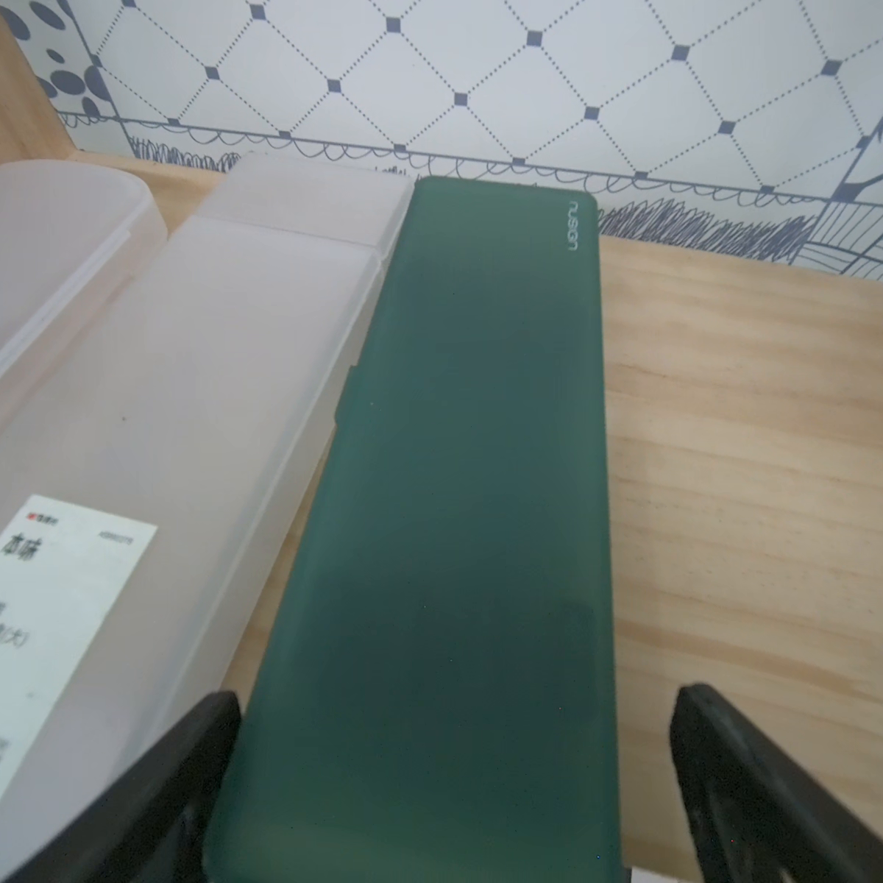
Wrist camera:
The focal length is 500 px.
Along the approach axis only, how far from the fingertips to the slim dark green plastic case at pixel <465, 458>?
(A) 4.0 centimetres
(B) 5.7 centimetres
(A)
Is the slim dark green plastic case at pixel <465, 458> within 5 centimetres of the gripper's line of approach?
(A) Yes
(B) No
(A)
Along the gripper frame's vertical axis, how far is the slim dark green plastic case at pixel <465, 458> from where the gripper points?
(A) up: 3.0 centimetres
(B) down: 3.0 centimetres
(A)
